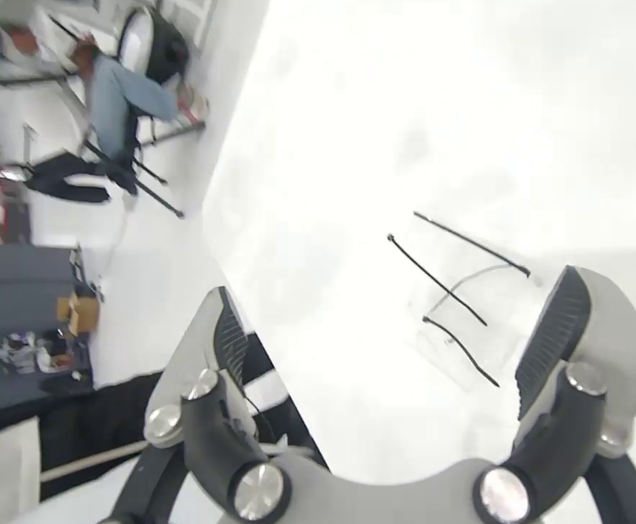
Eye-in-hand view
1. How much distance separates the camera from pixel <190, 45>, in m? Round it. Number only.
2.5
2. Which of pixel <158, 296> and pixel <409, 432> is the camera farther from?
pixel <158, 296>
3. Of pixel <130, 369> and pixel <565, 366>, is the latter farther from the camera? Write 1 for yes and 0 for no.
0
4. Distance from camera: which is greater, pixel <364, 75> or pixel <140, 14>?
pixel <140, 14>
5. What's the length of the vector from pixel <364, 75> to pixel <158, 296>, in m? Round it. Number only.
3.0
6. Report the point-to-point distance between pixel <409, 432> and pixel <565, 366>. (in m) Round it. Number only.
0.2
